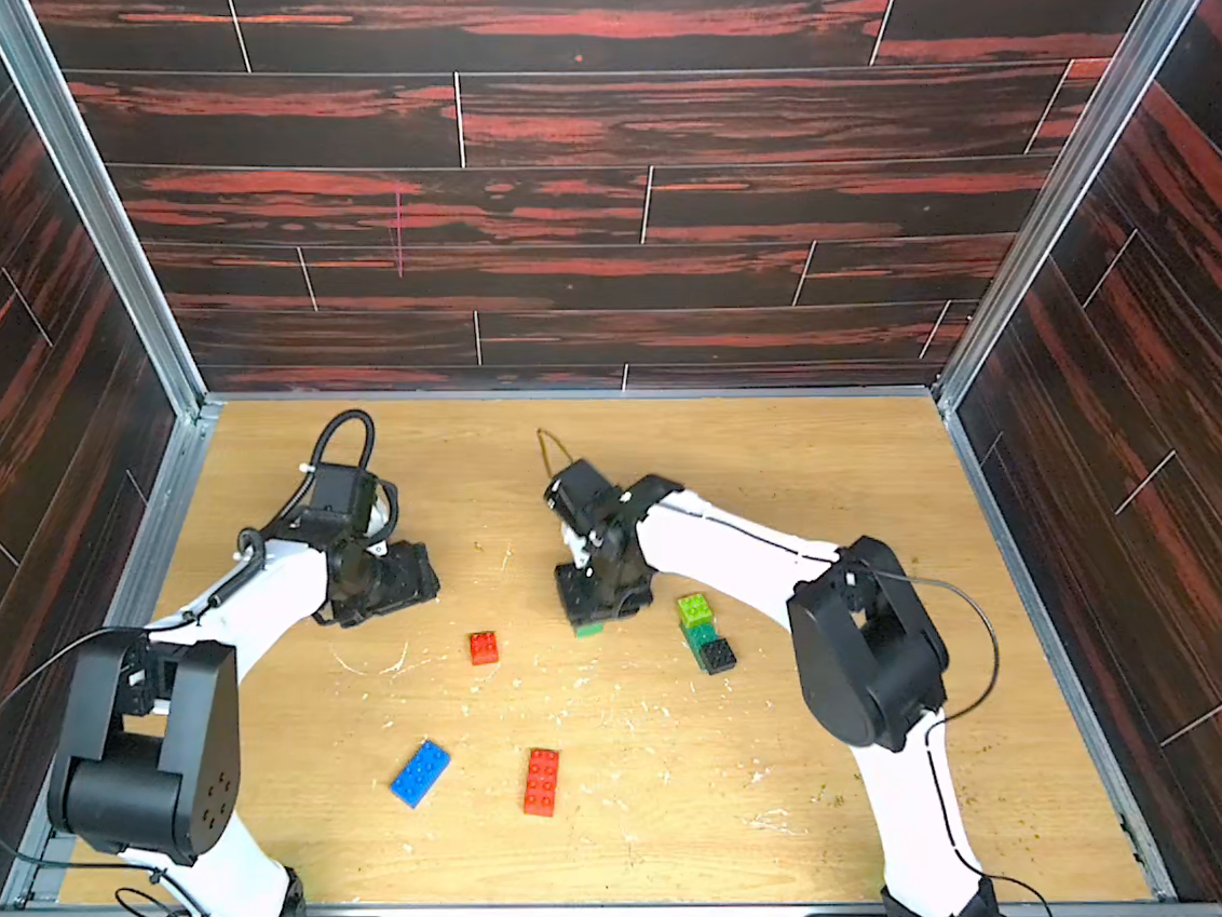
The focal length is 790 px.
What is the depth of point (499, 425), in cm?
119.0
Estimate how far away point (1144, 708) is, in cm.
86.7
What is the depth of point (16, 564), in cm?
85.7
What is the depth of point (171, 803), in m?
0.461
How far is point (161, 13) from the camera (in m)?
0.822
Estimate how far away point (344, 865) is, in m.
0.813
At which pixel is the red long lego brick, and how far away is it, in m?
(540, 797), 0.834 m
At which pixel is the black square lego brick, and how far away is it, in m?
(717, 656), 0.916 m
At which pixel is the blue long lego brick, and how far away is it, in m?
(426, 765), 0.852 m
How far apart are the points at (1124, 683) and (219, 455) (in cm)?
119.7
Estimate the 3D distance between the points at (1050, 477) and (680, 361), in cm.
51.4
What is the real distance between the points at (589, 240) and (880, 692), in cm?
67.3
